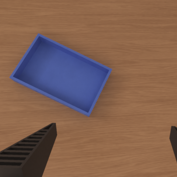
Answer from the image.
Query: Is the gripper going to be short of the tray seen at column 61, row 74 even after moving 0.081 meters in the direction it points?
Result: yes
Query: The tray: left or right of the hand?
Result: left
